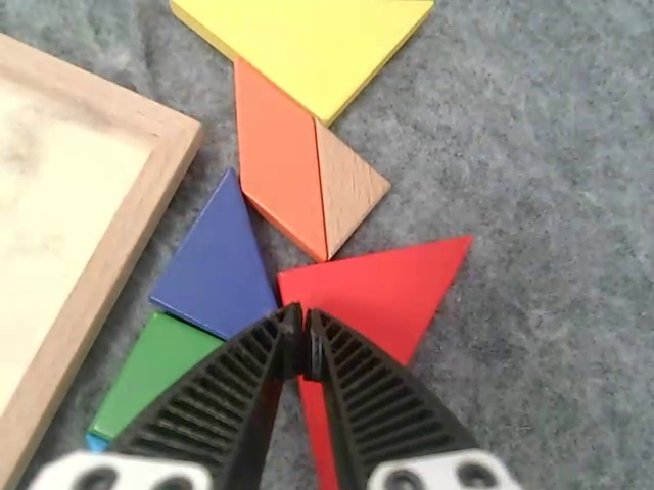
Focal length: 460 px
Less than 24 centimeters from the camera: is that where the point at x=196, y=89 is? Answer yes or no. Yes
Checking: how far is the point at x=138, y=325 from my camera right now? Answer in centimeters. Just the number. 14.0
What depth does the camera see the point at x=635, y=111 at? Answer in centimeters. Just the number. 19.0
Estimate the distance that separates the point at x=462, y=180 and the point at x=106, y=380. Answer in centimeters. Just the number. 13.5
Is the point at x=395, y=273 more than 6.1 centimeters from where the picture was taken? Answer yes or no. Yes
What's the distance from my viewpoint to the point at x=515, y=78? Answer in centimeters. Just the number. 18.5
